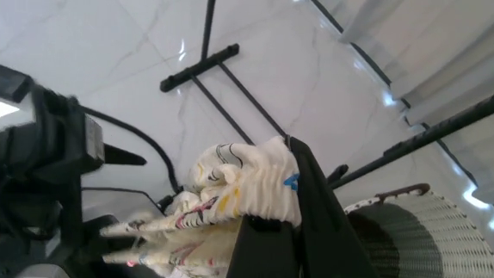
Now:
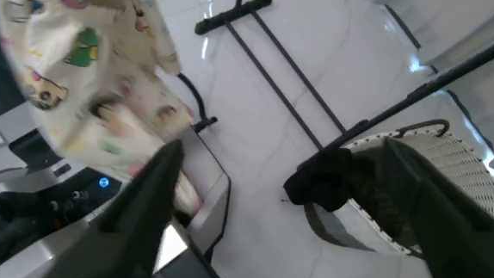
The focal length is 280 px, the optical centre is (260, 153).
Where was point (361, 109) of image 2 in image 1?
[338, 153]
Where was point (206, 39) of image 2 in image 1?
[172, 95]
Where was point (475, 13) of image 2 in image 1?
[439, 51]
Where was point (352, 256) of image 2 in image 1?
out of view
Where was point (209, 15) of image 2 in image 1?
[175, 69]
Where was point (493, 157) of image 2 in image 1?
[475, 187]
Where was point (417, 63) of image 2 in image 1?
[390, 98]
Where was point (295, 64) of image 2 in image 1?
[267, 113]
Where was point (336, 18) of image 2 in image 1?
[306, 61]
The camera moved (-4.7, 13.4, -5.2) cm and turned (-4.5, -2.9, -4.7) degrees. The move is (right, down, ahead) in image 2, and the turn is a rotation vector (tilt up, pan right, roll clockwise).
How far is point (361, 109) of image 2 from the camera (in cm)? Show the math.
In image 1: (338, 153)
Lens distortion: small
Without the rotation = (338, 153) rotated by (4.5, 2.9, 4.7) degrees = (354, 138)
Shift in y = 138 − 109 = 29 px
Pixels from centre = 138 − 153 = -15 px
Depth = (focal length × move down − pixels from centre × move ahead) / shift = (280 × 13.4 − (-15) × (-5.2)) / 29 = (3752 − 78) / 29 = 3674 / 29 = 126.7 cm
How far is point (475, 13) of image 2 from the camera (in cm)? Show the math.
In image 1: (439, 51)
Lens distortion: too large to triangulate
Depth by eye ≈ 115.7 cm
